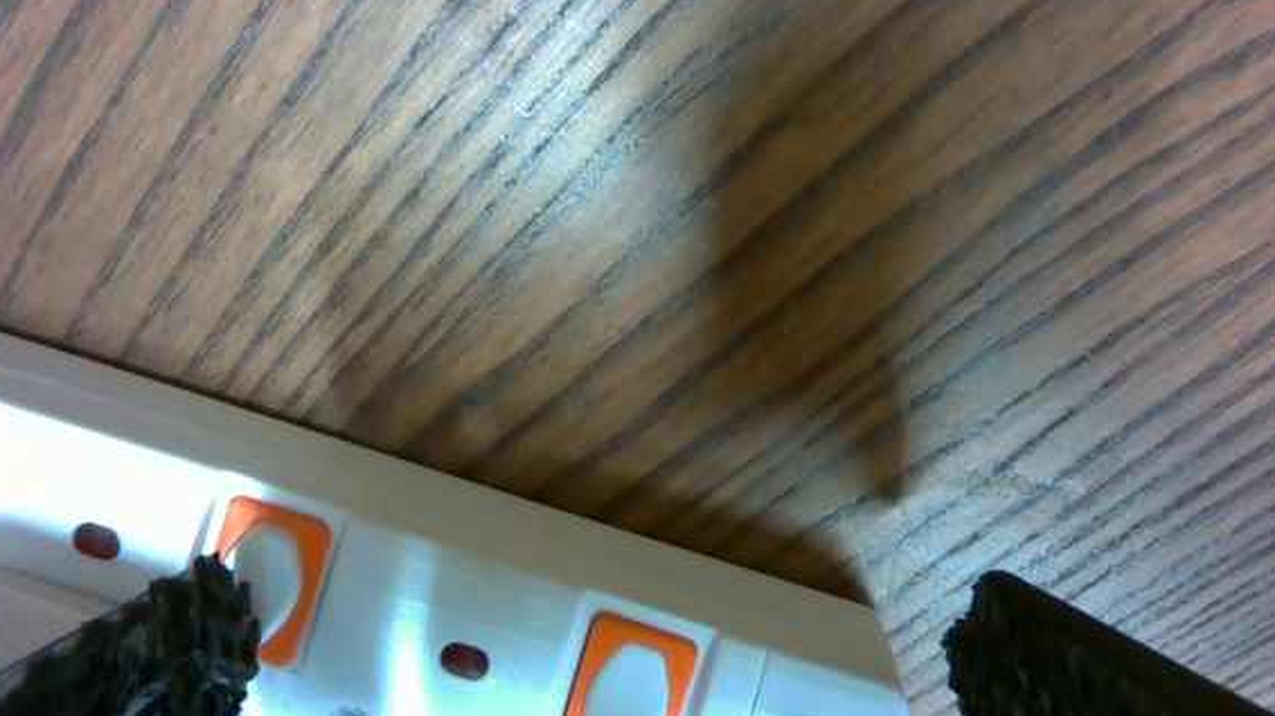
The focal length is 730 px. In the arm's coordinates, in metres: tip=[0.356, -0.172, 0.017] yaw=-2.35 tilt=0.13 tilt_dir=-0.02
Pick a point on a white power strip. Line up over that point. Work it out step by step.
White power strip: pixel (483, 622)
Going straight down, the gripper lands at: (618, 569)
Error right in the picture ≈ -0.018 m
Error up in the picture ≈ -0.006 m
Picture right, in the arm's axes = (cos(yaw), sin(yaw)) = (cos(-2.35), sin(-2.35)) = (-0.703, -0.711)
Picture up, in the arm's axes = (-sin(yaw), cos(yaw)) = (0.711, -0.703)
Move = error right × picture right + error up × picture up = -0.018 × (-0.703, -0.711) + (-0.006) × (0.711, -0.703) = (0.008, 0.017) m
Target = tip + move = (0.356, -0.172) + (0.008, 0.017) = (0.364, -0.155) m
Length of the move = √(0.008² + 0.017²) = 0.019 m
Lined up before moving (within 0.02 m)? 0.019 < 0.02, so yes
